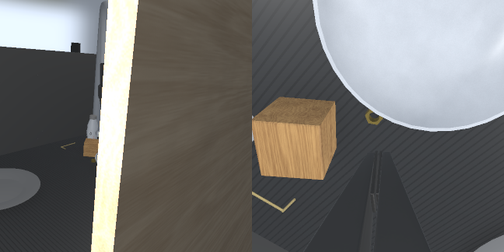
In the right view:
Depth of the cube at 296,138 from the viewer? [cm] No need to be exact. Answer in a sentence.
Its depth is about 20 centimetres.

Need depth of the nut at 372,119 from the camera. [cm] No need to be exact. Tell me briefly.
25 centimetres, roughly.

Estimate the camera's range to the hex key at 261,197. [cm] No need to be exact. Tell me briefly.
Somewhere near 31 centimetres.

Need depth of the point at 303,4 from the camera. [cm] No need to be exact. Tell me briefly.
Depth: 21 centimetres.

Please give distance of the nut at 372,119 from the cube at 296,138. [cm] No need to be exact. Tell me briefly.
About 8 centimetres, straight-line.

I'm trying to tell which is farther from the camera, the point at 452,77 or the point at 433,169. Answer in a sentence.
The point at 433,169 is further.

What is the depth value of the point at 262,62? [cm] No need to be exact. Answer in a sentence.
It's about 23 centimetres away.

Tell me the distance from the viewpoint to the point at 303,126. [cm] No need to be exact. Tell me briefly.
About 20 centimetres from the camera.

